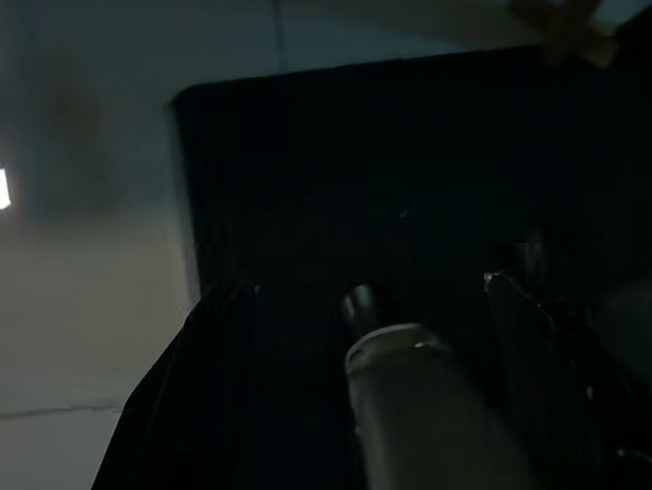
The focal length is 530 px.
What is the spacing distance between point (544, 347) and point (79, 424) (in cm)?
61.9

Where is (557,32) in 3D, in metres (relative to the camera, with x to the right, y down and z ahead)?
(0.264, -0.241, 0.577)

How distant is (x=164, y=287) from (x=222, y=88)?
0.24 metres

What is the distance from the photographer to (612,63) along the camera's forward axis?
0.63m

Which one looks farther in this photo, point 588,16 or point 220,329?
point 588,16

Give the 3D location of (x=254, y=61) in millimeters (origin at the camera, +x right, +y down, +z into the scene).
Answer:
(-84, -221, 614)

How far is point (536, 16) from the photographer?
0.63 m

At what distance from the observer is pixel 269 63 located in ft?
2.02

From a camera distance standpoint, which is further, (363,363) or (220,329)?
(363,363)

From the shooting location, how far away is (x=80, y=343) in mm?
590

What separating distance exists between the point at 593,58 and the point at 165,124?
0.52 metres

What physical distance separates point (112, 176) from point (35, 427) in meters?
0.29

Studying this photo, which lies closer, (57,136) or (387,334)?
(387,334)

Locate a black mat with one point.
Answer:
(292,170)

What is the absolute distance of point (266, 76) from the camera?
616 mm

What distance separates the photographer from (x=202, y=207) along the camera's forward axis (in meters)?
0.60

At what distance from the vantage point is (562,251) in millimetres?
622

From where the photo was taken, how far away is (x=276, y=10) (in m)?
0.62
